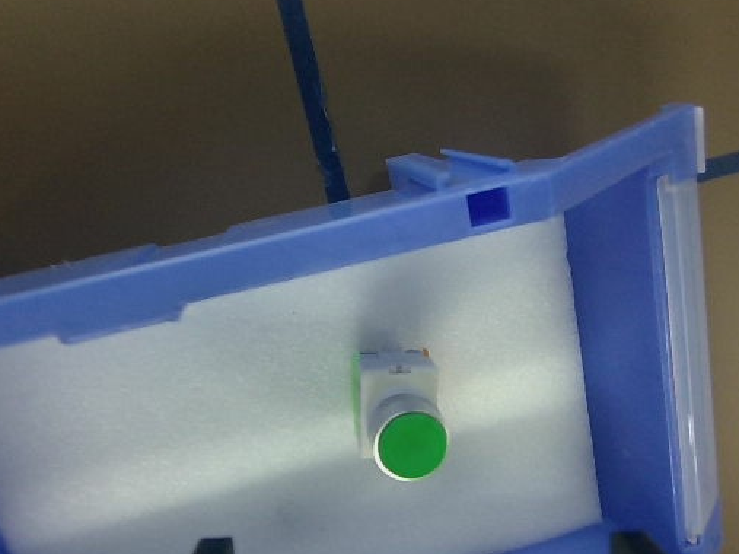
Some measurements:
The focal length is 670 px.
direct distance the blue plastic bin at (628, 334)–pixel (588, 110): 10.4 cm
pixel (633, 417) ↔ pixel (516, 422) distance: 5.7 cm
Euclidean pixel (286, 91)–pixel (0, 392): 18.2 cm
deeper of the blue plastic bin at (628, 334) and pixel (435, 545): pixel (435, 545)
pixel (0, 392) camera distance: 29.4 cm
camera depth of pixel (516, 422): 33.1 cm
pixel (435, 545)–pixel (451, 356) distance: 10.4 cm
